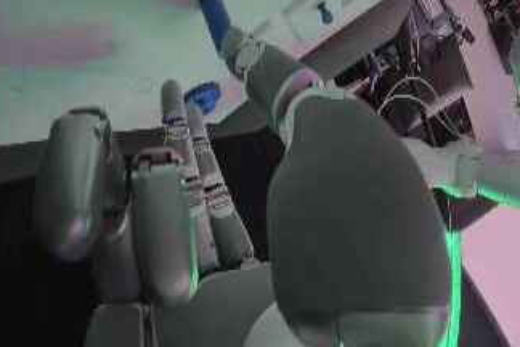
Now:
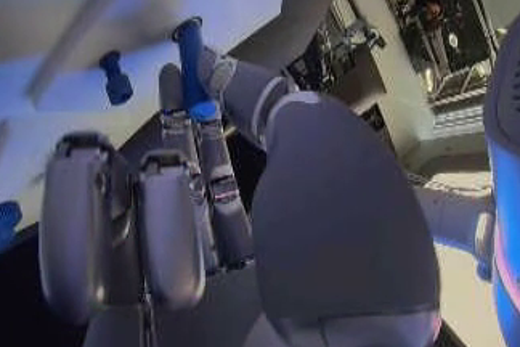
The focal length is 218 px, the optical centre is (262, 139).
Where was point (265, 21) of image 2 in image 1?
[373, 3]
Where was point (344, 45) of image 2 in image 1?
[431, 36]
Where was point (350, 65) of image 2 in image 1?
[437, 56]
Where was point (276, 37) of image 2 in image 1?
[380, 15]
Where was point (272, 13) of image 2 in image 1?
out of view
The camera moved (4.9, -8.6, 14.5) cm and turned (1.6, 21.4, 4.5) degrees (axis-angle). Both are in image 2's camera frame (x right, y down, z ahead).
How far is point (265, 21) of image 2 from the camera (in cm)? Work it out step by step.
Match in image 1: (373, 3)
Lens distortion: too large to triangulate
Depth by eye ~ 22.2 cm
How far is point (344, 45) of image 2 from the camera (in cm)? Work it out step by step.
Match in image 1: (431, 36)
Lens distortion: too large to triangulate
Depth by eye ~ 137.4 cm
